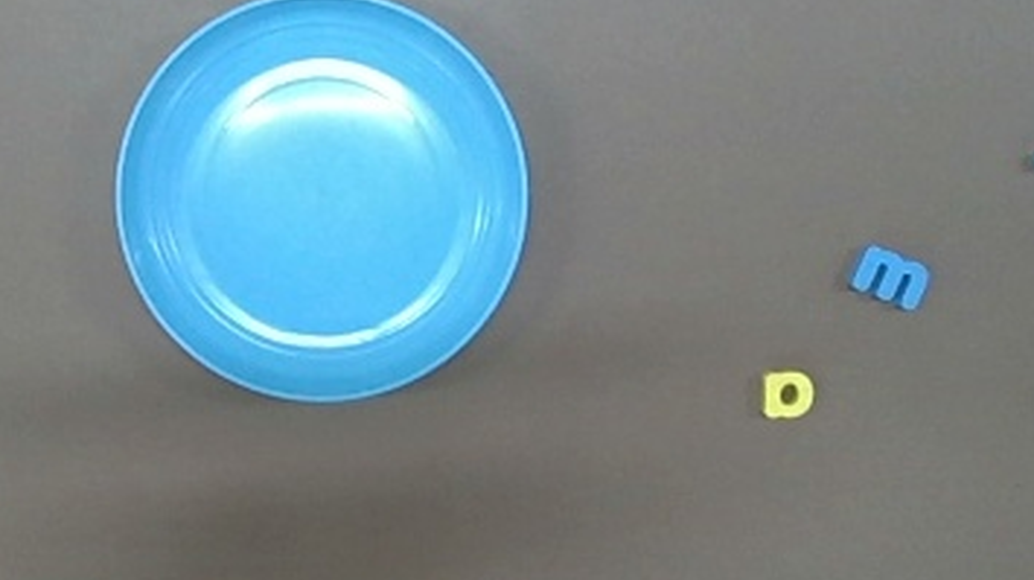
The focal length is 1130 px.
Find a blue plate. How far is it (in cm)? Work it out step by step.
Position in the image: (321, 164)
Opposite edges: (117, 196), (525, 196)
Apparent size = 525 − 117 = 408 px
True size ≈ 19.6 cm
Depth = focal length × true size ÷ apparent size = 1130 × 19.6 ÷ 408 = 54.3 cm
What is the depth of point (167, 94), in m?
0.541
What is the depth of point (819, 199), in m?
0.570
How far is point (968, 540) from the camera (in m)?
0.594
